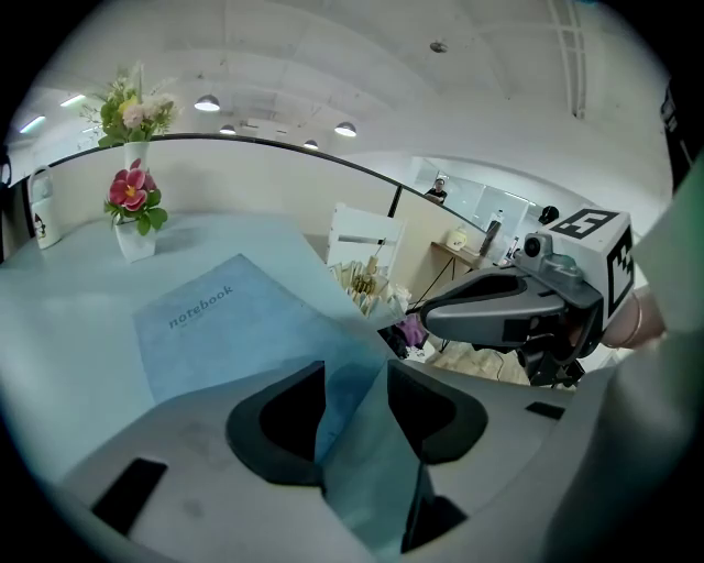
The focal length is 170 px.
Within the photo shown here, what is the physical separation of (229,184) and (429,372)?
26.71 inches

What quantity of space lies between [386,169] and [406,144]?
2.576 feet

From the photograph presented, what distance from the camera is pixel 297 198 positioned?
571mm

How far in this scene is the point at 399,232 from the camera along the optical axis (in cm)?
72.5

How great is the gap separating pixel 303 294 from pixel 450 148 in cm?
392.1

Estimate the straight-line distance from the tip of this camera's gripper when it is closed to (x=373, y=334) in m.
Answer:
0.088

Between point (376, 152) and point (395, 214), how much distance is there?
403.4 centimetres

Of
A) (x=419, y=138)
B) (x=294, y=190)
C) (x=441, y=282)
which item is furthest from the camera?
(x=419, y=138)

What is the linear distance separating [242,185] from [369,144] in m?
4.619

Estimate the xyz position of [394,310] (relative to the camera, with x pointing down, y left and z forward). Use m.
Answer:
(0.098, -0.130, 0.533)

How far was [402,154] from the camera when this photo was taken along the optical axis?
3219mm

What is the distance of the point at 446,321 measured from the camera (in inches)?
4.19

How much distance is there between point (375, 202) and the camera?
75.8 cm

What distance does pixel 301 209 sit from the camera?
60.2cm

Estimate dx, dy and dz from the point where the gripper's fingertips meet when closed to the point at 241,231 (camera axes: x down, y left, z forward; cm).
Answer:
(-17.4, 28.3, 23.8)

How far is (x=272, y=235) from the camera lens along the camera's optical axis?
37.3 centimetres

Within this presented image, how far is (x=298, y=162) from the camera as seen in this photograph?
502mm

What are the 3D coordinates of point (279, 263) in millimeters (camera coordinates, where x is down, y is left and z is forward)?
(-31, 132, 276)

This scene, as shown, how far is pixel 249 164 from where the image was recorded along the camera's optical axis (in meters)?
0.424

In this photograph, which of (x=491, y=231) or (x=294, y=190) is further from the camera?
(x=491, y=231)

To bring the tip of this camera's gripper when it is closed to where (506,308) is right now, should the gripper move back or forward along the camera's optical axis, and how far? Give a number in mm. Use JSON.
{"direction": "back", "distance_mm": 24}

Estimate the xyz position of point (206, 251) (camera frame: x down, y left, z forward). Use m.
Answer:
(-0.053, 0.266, 0.236)

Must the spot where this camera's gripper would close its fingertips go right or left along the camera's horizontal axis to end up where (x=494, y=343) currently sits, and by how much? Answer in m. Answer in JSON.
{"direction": "right", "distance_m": 0.092}

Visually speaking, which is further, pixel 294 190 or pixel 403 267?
pixel 403 267

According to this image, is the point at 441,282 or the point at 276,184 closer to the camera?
the point at 276,184

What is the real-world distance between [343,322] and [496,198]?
15.920 feet

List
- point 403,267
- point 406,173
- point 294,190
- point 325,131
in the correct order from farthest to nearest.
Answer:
point 325,131
point 406,173
point 403,267
point 294,190
